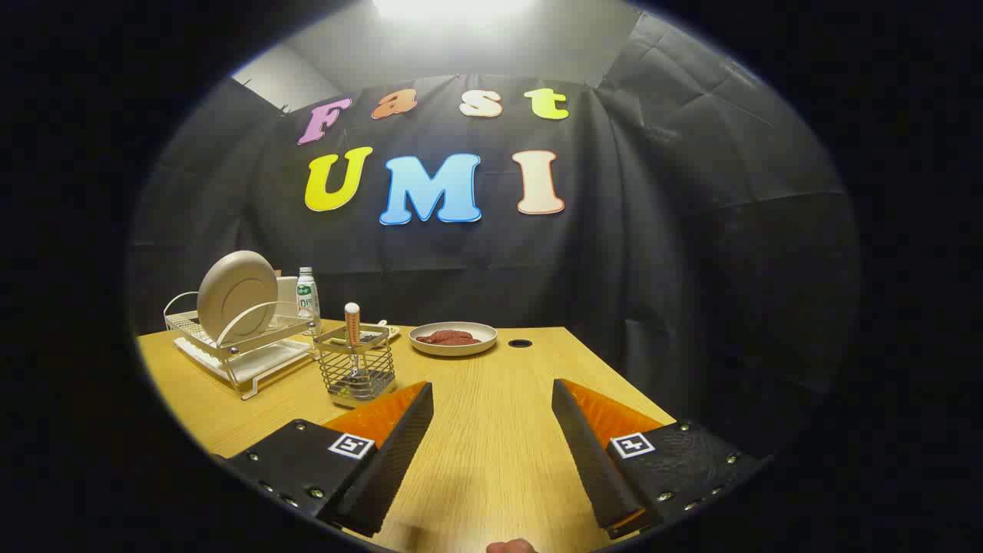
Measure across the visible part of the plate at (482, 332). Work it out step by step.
True size ≈ 19.5 cm
Opposite edges: (410, 339), (496, 339)
Apparent size = 496 - 410 = 86 px
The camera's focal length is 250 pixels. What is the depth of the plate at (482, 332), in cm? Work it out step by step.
Distance from the camera = focal length · true size / apparent size = 250 · 19.5 / 86 = 56.7 cm
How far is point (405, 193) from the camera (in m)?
0.784
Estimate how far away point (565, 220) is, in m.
0.820
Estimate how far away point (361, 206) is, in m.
0.768
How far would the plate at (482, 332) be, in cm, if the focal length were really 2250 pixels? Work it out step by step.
Distance from the camera = focal length · true size / apparent size = 2250 · 19.5 / 86 = 510.2 cm
